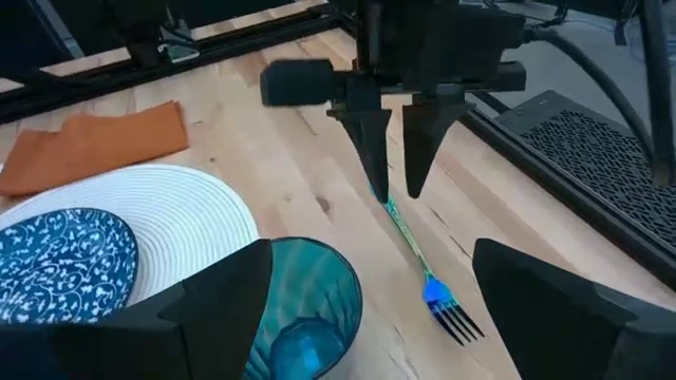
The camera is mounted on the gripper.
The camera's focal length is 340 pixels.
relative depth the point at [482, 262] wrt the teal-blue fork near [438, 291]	-20.4 cm
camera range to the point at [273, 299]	25.2 cm
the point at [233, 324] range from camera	7.7 cm
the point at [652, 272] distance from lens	30.5 cm
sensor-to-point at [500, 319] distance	9.1 cm
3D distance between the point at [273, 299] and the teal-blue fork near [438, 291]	14.8 cm
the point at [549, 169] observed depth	38.2 cm
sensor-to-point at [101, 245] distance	35.2 cm
